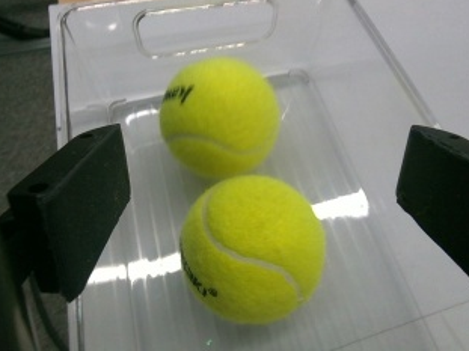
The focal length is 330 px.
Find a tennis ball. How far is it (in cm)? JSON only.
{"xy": [252, 234], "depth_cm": 13.5}
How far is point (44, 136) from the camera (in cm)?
99.3
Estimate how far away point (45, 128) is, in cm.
100.6
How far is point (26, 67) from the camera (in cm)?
111.0
